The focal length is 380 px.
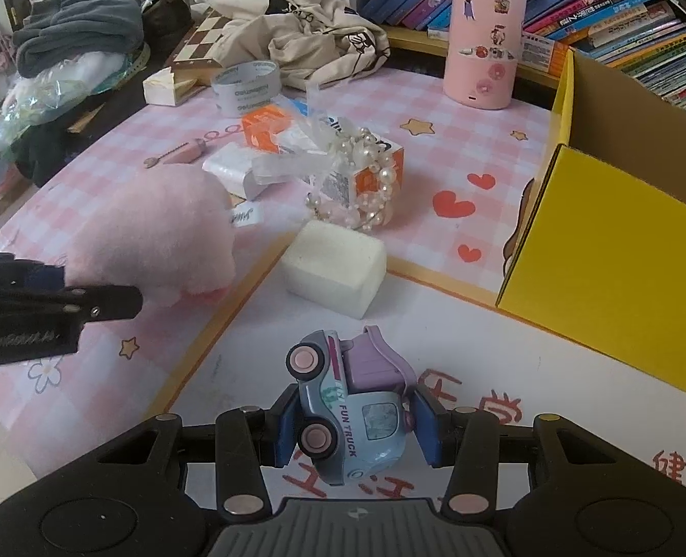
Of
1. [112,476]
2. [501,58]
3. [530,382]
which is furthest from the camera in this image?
[501,58]

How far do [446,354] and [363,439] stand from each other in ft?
0.341

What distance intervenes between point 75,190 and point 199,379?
0.310 meters

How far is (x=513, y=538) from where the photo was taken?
0.042 m

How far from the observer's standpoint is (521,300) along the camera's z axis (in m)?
0.208

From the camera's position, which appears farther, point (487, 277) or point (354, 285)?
point (487, 277)

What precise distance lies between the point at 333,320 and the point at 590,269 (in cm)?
14.8

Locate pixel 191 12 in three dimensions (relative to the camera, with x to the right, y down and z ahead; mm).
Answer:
(-254, -448, 490)

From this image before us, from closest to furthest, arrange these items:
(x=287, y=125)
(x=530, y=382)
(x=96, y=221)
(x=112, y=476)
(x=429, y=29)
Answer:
(x=112, y=476)
(x=96, y=221)
(x=530, y=382)
(x=287, y=125)
(x=429, y=29)

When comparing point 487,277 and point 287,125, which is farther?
point 287,125

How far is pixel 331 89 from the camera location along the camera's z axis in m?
0.438

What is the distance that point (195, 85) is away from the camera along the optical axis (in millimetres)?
478

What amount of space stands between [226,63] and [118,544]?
491 mm

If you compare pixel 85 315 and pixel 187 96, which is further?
pixel 187 96

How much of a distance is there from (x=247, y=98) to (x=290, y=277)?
0.267 m

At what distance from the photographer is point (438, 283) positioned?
23.9 centimetres

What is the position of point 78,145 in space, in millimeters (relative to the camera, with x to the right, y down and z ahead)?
(-396, -206, 450)

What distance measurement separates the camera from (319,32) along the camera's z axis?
43.5 centimetres

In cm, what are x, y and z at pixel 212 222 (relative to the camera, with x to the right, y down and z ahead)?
(-6.8, -3.0, 19.0)

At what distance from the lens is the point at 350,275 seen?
210mm

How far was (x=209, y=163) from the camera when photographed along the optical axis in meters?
0.296

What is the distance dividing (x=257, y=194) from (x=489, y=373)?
222 millimetres

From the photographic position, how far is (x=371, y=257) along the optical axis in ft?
0.710
